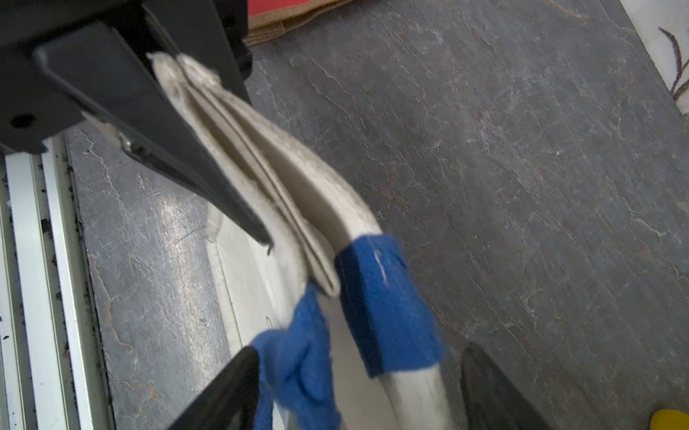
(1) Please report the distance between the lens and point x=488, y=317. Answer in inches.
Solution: roughly 12.0 inches
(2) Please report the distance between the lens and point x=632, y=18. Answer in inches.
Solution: roughly 15.7 inches
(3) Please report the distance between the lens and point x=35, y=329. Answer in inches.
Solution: roughly 10.8 inches
